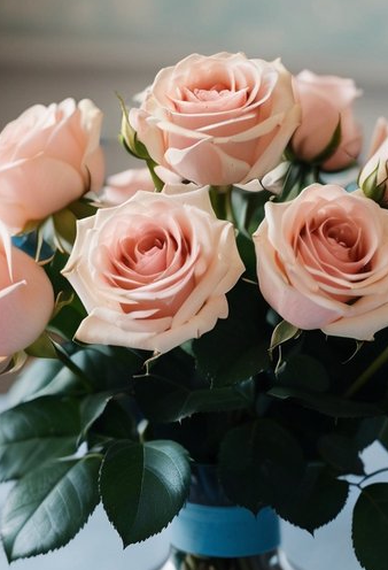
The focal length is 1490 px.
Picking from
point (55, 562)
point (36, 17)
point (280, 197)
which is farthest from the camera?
point (36, 17)

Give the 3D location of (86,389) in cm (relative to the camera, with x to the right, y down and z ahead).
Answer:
(-6, 6, 90)

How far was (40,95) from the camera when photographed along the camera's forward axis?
2.91m

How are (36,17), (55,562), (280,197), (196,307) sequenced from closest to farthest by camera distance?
1. (196,307)
2. (280,197)
3. (55,562)
4. (36,17)

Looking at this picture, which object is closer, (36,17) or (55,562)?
(55,562)

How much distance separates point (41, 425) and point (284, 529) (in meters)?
0.59

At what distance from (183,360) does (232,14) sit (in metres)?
2.05

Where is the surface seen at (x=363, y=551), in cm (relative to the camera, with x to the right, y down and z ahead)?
(10, 15, 85)

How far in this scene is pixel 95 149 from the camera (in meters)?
0.92

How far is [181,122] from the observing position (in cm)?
83

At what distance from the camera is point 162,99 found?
85 centimetres

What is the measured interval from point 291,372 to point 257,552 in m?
0.15

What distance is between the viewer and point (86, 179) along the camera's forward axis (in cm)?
91

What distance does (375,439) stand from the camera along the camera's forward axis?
2.94ft

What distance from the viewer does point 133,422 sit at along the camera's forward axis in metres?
0.90

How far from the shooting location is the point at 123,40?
2.86 meters

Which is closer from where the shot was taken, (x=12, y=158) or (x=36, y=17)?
(x=12, y=158)

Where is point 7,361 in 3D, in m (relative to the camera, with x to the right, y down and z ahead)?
(-0.11, 0.05, 0.88)

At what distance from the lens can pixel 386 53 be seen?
9.29ft

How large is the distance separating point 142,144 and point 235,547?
25 centimetres

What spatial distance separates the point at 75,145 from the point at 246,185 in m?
0.11

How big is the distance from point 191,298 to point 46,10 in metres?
2.17
